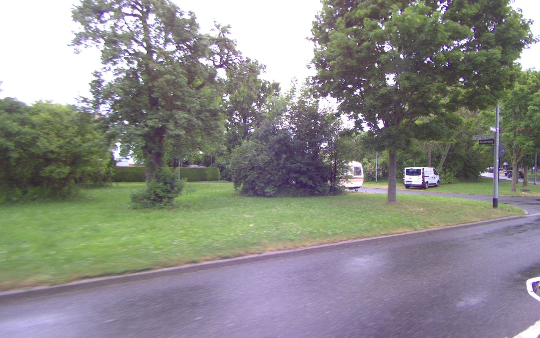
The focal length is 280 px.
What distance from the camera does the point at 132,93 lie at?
9913 mm

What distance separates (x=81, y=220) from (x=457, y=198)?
15286mm

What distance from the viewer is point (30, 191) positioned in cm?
1307

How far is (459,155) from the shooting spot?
30.9 m

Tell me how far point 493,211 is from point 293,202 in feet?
23.5

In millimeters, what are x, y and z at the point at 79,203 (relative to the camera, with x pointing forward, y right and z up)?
(11501, -7988, -1309)

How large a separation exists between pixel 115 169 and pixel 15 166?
52.3 feet

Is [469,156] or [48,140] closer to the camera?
[48,140]

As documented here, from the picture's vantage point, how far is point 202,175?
37166mm

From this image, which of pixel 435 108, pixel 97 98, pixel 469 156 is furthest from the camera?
pixel 469 156

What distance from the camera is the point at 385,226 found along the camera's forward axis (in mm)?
6855

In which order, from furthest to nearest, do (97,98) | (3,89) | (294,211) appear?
(3,89), (97,98), (294,211)

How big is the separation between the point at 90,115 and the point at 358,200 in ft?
37.1

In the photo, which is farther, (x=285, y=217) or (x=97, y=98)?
(x=97, y=98)

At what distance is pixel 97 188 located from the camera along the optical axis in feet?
62.7

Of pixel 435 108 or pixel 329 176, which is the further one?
pixel 329 176

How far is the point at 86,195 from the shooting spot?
14.6 m

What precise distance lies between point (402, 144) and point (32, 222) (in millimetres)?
11695

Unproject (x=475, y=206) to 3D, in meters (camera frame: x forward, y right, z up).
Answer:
(10.55, 7.76, -1.31)

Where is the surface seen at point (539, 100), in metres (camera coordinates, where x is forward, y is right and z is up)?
(18.30, 17.65, 4.48)

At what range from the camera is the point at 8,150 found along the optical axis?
11.7m

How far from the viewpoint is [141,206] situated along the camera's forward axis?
9.53 m

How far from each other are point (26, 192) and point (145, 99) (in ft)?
32.6
